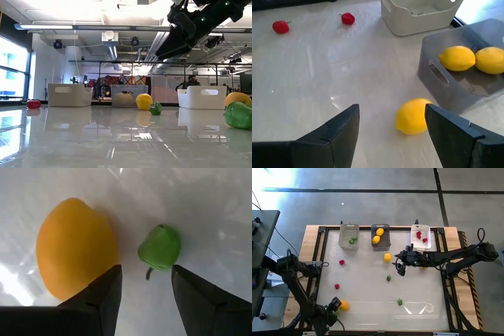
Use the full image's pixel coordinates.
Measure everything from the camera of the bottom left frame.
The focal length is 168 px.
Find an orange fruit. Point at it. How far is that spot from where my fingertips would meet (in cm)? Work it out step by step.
Where the fingertips would meet: at (149, 273), depth ≈ 11.0 cm
Orange fruit: at (75, 248), depth ≈ 11.0 cm
Ahead = object depth - fingertip depth = 11.0 - 11.0 = 0.0 cm
Right of the fingertips ≈ -4.8 cm
Down from the fingertips ≈ -1.7 cm
Straight-line distance = √(ahead² + right² + down²) = √(0.0² + (-4.8)² + (-1.7)²) = 5.1 cm
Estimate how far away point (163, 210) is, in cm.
13.4
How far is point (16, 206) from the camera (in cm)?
17.0
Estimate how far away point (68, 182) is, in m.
0.149
